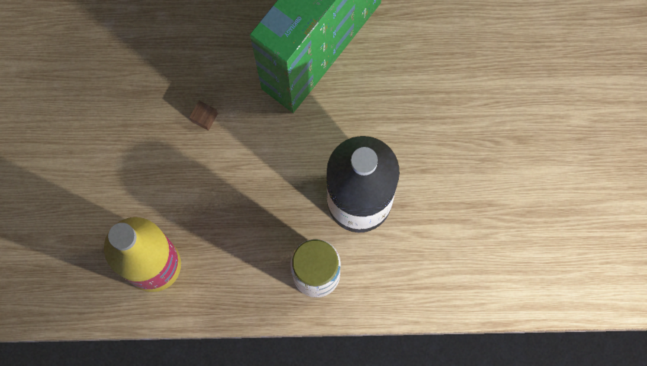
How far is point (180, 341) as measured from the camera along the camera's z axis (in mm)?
2596

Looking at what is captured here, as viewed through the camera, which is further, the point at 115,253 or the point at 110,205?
the point at 110,205

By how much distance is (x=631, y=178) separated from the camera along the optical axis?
6.567ft

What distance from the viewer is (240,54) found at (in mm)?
2033

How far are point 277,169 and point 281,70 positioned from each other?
23.9 centimetres

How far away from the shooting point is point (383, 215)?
1.90 meters

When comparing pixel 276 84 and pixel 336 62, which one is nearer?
pixel 276 84

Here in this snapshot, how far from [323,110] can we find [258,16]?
160 mm

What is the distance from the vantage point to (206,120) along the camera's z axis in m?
1.99

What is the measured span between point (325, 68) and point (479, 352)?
79.3 cm

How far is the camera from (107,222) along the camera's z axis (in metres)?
2.00

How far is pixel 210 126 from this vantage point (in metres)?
2.02

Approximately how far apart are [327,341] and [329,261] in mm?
780

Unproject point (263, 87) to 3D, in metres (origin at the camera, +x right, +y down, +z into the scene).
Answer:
(-0.081, -0.130, 1.997)

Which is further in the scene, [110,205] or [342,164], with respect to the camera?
[110,205]

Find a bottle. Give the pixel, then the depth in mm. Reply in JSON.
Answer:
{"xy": [142, 254], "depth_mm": 1759}

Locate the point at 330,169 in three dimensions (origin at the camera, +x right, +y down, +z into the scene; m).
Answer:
(0.009, -0.016, 1.760)

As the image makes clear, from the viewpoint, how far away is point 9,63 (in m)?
2.03
